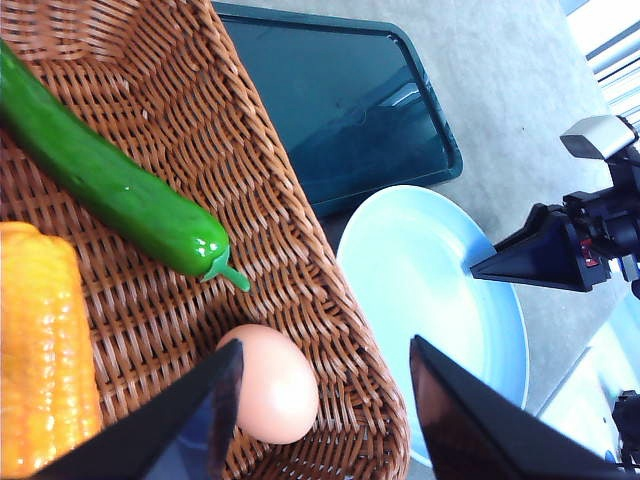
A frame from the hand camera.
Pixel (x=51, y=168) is 25 mm above the work surface.
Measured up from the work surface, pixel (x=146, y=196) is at 41 mm.
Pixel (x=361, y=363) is 57 mm above the work surface.
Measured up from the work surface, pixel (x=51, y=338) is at 57 mm.
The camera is 239 mm above the work surface.
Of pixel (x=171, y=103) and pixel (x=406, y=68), pixel (x=171, y=103) is higher.
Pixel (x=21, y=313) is 58 mm above the work surface.
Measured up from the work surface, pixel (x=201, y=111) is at 40 mm.
